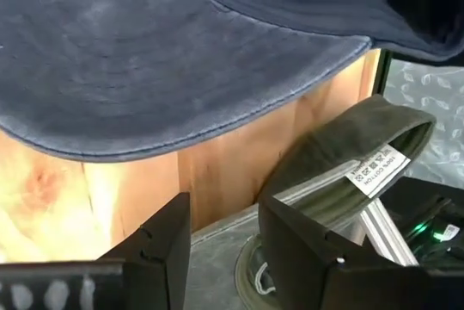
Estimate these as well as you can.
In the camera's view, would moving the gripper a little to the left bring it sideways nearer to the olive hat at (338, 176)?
no
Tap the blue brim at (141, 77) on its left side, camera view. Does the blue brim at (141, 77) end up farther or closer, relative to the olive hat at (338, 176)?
closer
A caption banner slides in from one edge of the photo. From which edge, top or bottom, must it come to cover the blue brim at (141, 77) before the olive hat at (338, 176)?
top
